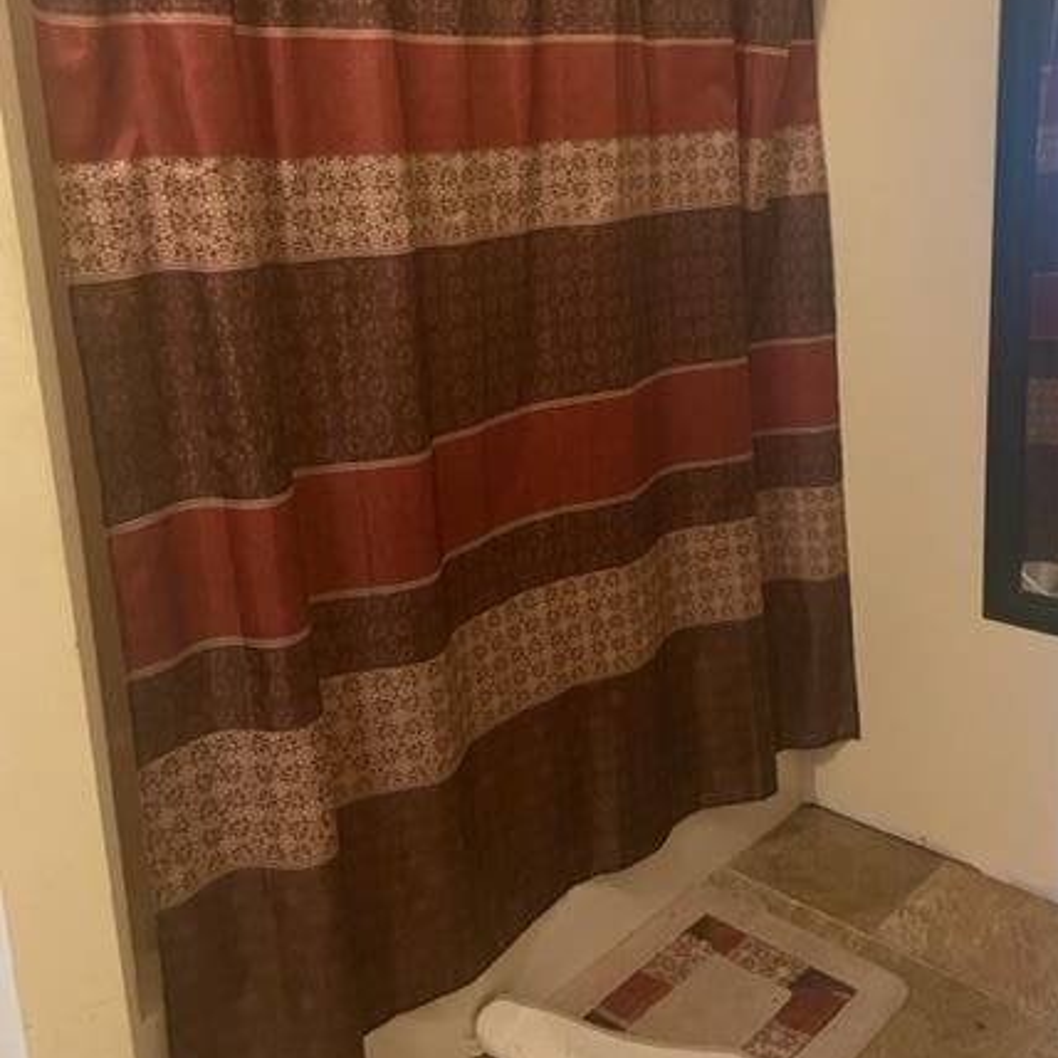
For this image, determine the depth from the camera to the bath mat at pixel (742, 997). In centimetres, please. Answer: Looking through the camera, the bath mat at pixel (742, 997) is about 254.0 centimetres away.
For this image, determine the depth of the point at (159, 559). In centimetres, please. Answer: Looking through the camera, the point at (159, 559) is about 196.0 centimetres away.
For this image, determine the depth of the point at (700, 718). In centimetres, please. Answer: Looking through the camera, the point at (700, 718) is about 267.8 centimetres away.
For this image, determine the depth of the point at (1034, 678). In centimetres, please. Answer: Looking through the camera, the point at (1034, 678) is about 269.2 centimetres away.
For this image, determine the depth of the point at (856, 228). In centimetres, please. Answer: Looking through the camera, the point at (856, 228) is about 277.0 centimetres away.
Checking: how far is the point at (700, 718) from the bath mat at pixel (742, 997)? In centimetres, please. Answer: In the real scene, the point at (700, 718) and the bath mat at pixel (742, 997) are separated by 42.7 centimetres, point to point.
